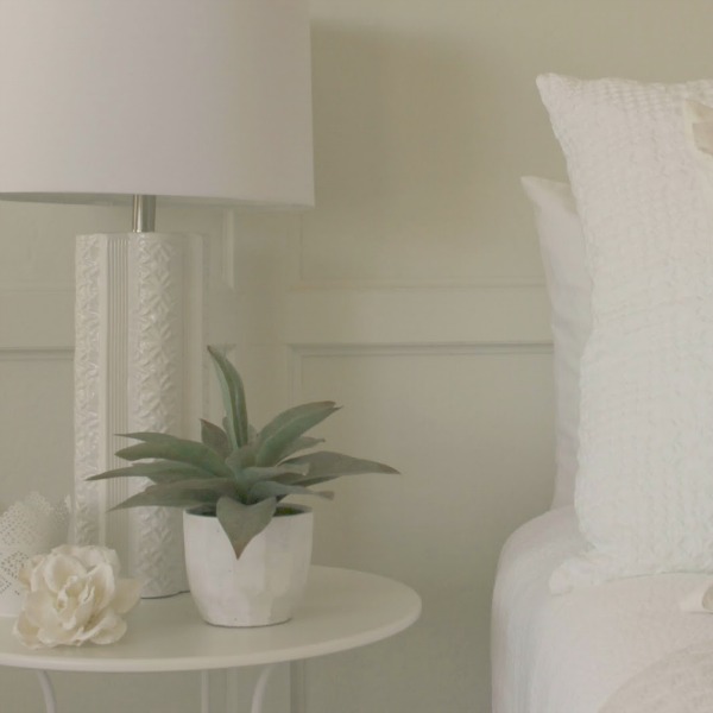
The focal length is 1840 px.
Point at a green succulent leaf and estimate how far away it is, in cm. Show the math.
Position in the image: (181, 493)
Edges: (112, 509), (234, 486)
Size in the image = sqrt((234 - 112)**2 + (509 - 486)**2) = 124 px
True size ~ 12.6 cm
Depth = focal length * true size / size in the image = 1840 * 12.6 / 124 = 187.0 cm
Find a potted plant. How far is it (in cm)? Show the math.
Position in the image: (240, 502)
Edges: (219, 349), (252, 625)
Size in the image = sqrt((252 - 219)**2 + (625 - 349)**2) = 278 px
True size ~ 28.3 cm
Depth = focal length * true size / size in the image = 1840 * 28.3 / 278 = 187.3 cm
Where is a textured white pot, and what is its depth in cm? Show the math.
Position in the image: (250, 573)
Edges: (188, 580), (310, 557)
Size in the image = sqrt((310 - 188)**2 + (580 - 557)**2) = 124 px
True size ~ 12.6 cm
Depth = focal length * true size / size in the image = 1840 * 12.6 / 124 = 187.0 cm
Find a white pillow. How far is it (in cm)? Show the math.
Position in the image: (565, 314)
Edges: (555, 181), (572, 502)
Size in the image = sqrt((572 - 555)**2 + (502 - 181)**2) = 321 px
True size ~ 37.5 cm
Depth = focal length * true size / size in the image = 1840 * 37.5 / 321 = 215.0 cm
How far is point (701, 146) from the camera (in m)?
1.80
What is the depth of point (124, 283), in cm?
201.5
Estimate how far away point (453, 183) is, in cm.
236.8
